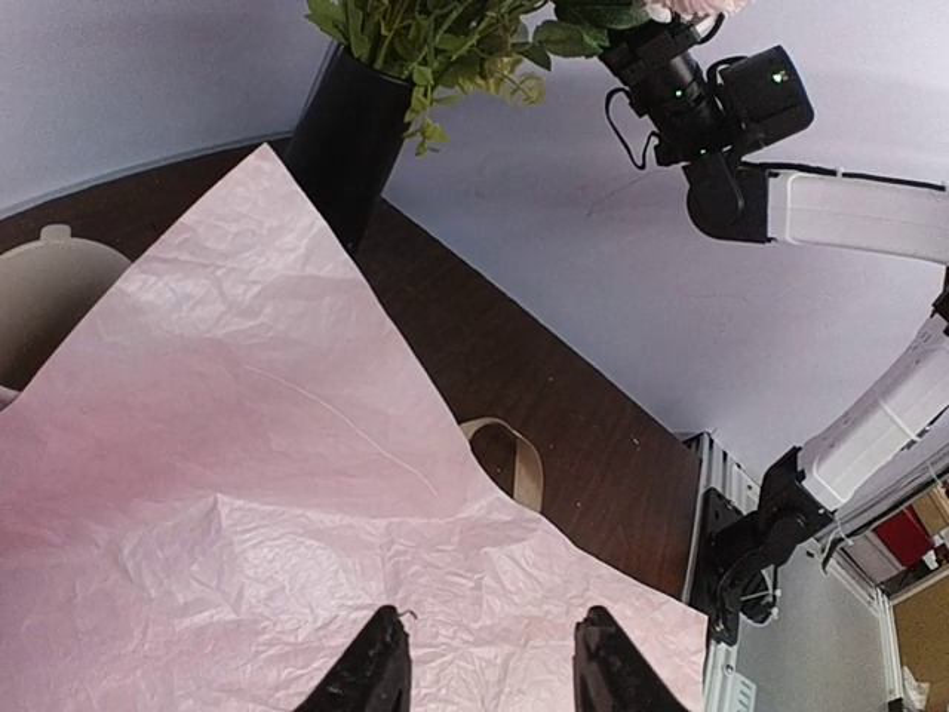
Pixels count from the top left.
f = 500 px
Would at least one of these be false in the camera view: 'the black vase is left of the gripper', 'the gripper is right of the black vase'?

No.

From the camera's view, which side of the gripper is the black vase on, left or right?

Left.

